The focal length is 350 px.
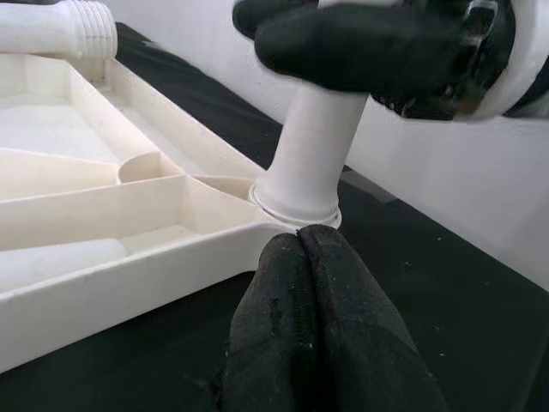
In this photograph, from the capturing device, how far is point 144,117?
38.6 cm

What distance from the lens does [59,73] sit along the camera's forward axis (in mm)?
354

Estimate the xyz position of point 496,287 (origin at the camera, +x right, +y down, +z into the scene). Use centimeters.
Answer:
(19.9, 7.3, 31.7)

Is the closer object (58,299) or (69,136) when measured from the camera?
(58,299)

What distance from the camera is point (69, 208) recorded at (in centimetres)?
19.6

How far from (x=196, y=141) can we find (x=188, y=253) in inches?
6.90

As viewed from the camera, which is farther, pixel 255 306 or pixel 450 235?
pixel 450 235

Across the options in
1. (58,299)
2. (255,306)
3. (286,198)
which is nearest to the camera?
(255,306)

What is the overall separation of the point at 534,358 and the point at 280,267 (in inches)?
10.57

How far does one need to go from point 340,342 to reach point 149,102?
381 mm

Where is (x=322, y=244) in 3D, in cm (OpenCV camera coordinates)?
(1.0, 0.8, 8.0)

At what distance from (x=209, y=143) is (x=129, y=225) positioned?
0.391 feet

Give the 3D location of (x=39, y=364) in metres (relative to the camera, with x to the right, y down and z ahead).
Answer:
(-0.101, 0.067, 0.151)

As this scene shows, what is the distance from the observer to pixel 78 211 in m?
0.20

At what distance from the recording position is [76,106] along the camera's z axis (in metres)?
0.36

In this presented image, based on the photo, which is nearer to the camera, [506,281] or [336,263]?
[336,263]

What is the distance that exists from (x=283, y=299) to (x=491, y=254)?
1.196 ft

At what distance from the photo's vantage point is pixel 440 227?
1.301ft

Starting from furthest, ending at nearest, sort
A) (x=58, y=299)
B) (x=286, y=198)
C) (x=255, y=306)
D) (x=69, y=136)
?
(x=69, y=136) > (x=286, y=198) > (x=58, y=299) > (x=255, y=306)

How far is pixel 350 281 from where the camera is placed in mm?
68

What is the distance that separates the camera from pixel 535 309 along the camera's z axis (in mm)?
304

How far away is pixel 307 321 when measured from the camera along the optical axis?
2.44 inches

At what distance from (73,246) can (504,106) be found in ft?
0.73
